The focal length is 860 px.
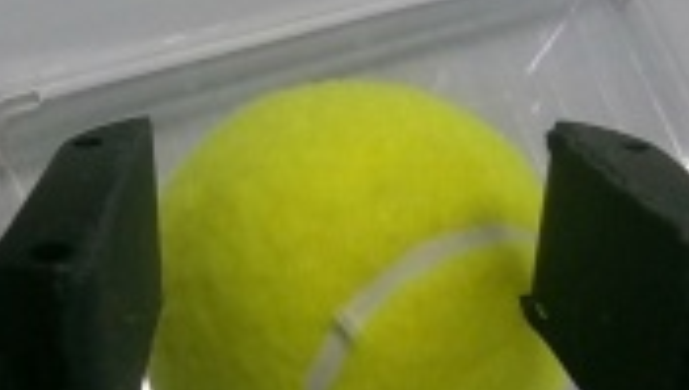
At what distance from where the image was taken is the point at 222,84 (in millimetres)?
184

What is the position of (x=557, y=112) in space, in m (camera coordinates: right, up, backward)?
(0.046, 0.018, -0.190)

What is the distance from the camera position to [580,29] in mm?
199

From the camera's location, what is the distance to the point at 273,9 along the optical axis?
19.3 centimetres

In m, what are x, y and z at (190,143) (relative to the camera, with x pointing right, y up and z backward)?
(-0.032, 0.010, -0.178)

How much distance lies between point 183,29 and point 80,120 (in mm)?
30

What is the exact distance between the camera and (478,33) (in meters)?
0.196

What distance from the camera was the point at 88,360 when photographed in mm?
79

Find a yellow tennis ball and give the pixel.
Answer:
(356, 305)

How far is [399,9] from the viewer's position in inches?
7.71

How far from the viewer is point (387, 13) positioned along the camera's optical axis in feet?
0.640

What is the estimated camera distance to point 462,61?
0.632 ft
